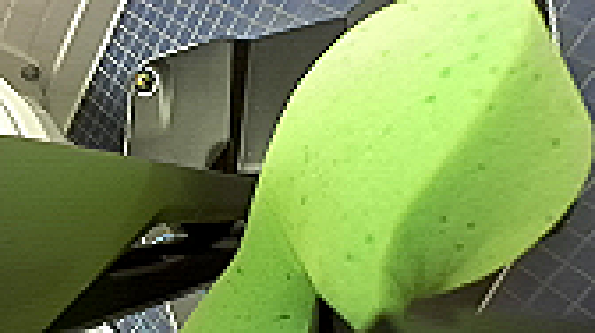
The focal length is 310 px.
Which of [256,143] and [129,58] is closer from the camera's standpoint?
[256,143]

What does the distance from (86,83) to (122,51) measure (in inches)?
7.09

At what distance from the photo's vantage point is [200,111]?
518 mm

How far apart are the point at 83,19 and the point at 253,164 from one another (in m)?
0.839

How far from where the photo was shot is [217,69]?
1.692 feet

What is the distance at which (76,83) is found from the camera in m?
1.016

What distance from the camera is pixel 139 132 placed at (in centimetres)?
56.6

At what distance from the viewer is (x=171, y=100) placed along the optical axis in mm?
547

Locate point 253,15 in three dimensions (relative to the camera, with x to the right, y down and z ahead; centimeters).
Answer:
(-9.4, -40.2, 80.7)

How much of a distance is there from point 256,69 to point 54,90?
82.6 centimetres

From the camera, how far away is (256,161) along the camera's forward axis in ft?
1.613

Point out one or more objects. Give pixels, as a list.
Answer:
- bent sponge [416,168]

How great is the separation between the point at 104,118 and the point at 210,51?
0.692 metres

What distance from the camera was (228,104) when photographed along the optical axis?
1.629 feet

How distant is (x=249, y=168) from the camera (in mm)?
489

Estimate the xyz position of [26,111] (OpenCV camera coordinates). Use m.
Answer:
(-0.449, -0.099, 0.525)

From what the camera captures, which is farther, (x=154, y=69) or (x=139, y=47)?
(x=139, y=47)
